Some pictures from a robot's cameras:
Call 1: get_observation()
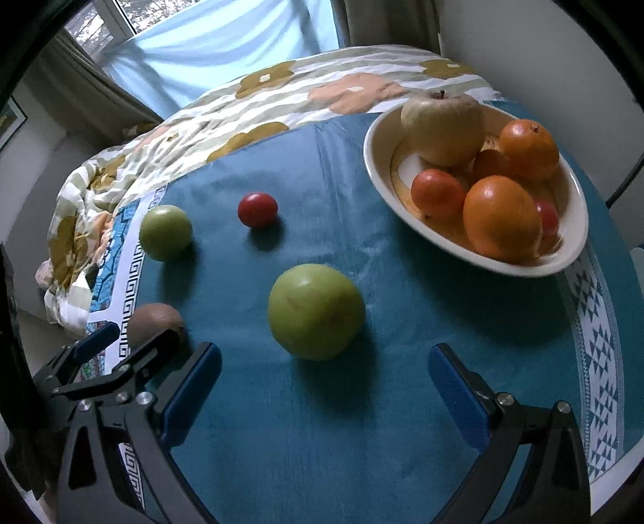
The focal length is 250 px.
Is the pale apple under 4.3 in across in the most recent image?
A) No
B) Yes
B
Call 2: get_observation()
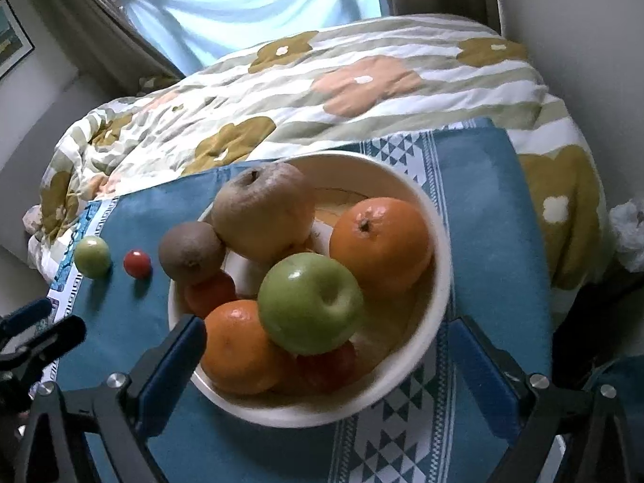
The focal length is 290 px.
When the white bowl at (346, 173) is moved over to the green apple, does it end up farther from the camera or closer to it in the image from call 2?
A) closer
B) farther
A
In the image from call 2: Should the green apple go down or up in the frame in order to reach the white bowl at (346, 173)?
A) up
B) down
A
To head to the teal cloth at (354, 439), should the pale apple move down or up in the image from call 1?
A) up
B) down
B
